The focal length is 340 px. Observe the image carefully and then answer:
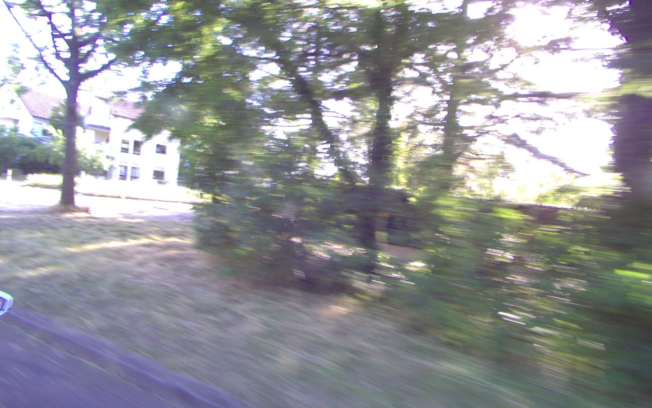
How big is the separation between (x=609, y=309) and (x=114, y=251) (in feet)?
22.6

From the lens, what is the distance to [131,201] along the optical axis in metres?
20.0

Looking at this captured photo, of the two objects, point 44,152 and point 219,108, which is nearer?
point 219,108

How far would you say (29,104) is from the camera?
135ft

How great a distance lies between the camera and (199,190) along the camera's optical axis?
4994 millimetres

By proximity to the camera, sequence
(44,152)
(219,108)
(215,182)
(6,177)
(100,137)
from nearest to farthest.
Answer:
(219,108)
(215,182)
(6,177)
(44,152)
(100,137)

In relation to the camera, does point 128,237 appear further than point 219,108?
Yes

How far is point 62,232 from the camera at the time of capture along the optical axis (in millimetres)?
7124

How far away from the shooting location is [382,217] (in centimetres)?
515

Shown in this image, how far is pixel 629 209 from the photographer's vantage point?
382 centimetres

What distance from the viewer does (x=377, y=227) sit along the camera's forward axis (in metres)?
5.83

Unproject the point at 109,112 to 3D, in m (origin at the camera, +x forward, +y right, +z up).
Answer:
(36.05, -23.47, 10.37)

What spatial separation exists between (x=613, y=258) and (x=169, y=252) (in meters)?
6.39

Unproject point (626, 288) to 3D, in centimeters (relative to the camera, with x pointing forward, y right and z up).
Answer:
(274, 245, -59)

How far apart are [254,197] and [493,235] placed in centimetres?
273

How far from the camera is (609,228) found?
4.04m

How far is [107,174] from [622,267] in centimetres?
3646

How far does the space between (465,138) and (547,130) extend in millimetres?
659

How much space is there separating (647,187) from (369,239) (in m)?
3.60

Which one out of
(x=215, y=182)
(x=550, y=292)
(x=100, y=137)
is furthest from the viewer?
(x=100, y=137)

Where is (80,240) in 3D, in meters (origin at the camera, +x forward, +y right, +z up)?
(6.45, -4.76, -0.52)

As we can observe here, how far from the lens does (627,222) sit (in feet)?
12.0

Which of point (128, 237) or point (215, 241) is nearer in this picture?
point (215, 241)
